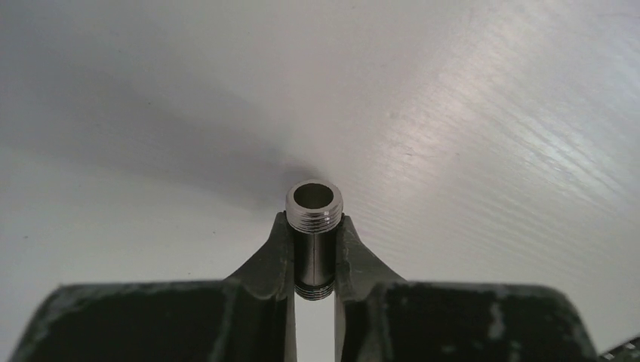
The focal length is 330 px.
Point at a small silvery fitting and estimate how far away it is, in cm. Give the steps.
Pixel: (314, 197)
Opposite edges: (314, 179), (314, 299)
Apparent size = 299 − 179 = 120 px
Physical size ≈ 4.8 cm
Depth = focal length × physical size / apparent size = 330 × 4.8 / 120 = 13.2 cm
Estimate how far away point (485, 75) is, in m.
0.125
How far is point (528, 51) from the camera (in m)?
0.120
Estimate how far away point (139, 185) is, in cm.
14.9
